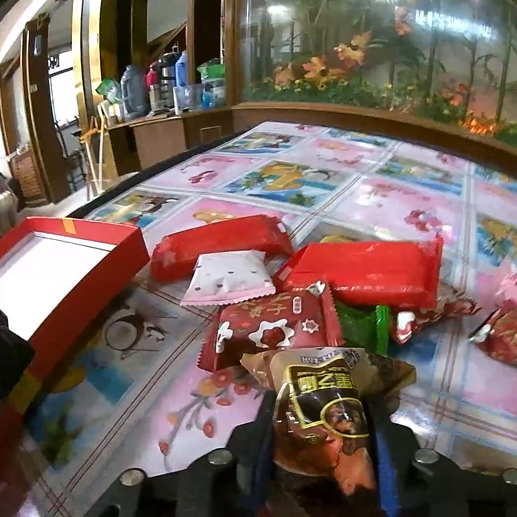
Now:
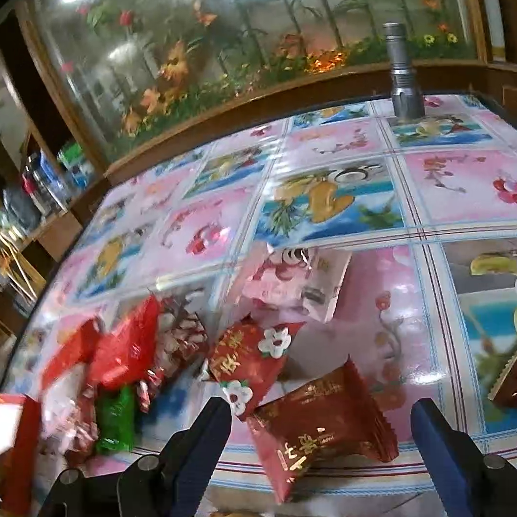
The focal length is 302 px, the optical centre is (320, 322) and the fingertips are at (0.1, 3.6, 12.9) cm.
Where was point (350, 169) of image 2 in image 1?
out of view
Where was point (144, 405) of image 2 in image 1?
[399, 335]
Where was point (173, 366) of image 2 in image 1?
[439, 315]
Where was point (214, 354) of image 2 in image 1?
[497, 324]
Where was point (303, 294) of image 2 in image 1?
out of view
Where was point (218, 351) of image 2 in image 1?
[504, 324]
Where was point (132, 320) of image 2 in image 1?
[417, 248]
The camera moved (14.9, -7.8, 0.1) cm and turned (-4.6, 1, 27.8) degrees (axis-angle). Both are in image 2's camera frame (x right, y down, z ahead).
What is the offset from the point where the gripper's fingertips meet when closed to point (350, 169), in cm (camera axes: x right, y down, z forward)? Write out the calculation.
Match in image 1: out of view, so can't triangulate
Depth ~ 28.3 cm
Right of the camera ~ 3.1 cm
Down from the camera ~ -15.9 cm
Offset = (right, down, depth) - fingertips = (3.1, -15.9, 28.3) - (0.1, 3.6, 12.9) = (3.0, -19.5, 15.4) cm
If I closed now, would that point be between the fingertips? no
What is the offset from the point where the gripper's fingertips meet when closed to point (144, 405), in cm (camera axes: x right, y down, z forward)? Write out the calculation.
Match in image 1: (399, 335)
Lens distortion: too large to triangulate
Depth ~ 16.3 cm
Right of the camera ~ -11.2 cm
Down from the camera ~ 5.3 cm
Offset = (right, down, depth) - fingertips = (-11.2, 5.3, 16.3) - (0.1, 3.6, 12.9) = (-11.3, 1.7, 3.4) cm
If I closed now, would that point be between the fingertips? no
